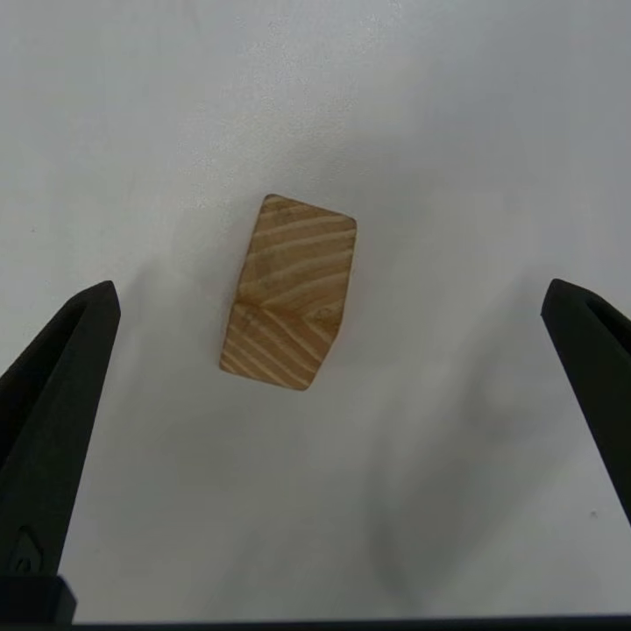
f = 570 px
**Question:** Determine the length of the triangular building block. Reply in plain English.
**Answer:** Tip to tip, the triangular building block measures about 1.9 inches.

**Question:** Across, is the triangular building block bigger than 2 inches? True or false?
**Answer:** False.

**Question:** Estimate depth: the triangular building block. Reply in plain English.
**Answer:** By my estimate, the triangular building block is 5.1 inches from the camera.

